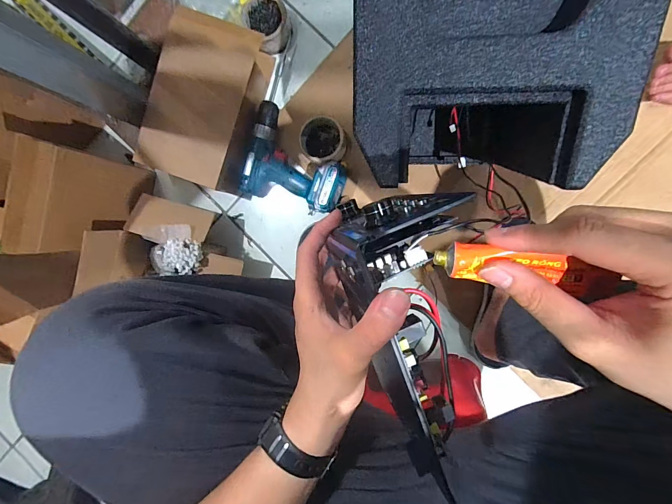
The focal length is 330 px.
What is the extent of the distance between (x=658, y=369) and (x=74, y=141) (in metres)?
0.945

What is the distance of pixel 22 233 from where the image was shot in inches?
19.09

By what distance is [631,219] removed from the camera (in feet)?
0.523

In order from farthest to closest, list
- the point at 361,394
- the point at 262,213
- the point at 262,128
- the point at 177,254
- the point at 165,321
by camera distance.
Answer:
the point at 262,213, the point at 262,128, the point at 177,254, the point at 165,321, the point at 361,394

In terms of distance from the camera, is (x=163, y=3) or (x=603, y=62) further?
(x=163, y=3)

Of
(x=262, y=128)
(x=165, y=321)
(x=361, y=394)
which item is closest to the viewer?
(x=361, y=394)

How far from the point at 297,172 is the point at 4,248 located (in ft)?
1.529

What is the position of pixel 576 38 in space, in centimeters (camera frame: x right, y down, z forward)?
(19.8, -17.6, 27.5)

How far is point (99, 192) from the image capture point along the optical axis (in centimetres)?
60.0

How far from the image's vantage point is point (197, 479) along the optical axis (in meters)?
0.266

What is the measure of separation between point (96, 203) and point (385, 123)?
1.816ft

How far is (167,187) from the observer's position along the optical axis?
2.392 ft

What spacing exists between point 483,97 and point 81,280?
658mm

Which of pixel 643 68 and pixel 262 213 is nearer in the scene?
pixel 643 68

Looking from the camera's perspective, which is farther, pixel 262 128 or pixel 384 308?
pixel 262 128

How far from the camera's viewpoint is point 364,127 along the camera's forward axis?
0.320 m

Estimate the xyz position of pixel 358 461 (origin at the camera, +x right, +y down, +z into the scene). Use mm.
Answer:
(22, 201, 320)

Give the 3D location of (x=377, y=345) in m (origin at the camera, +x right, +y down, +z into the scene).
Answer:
(0.024, 0.054, 0.192)

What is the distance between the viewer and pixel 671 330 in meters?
0.145

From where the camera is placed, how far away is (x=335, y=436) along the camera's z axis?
0.242 metres

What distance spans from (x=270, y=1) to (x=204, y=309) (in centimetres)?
63.1

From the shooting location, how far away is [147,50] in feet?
2.215

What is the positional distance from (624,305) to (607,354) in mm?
25
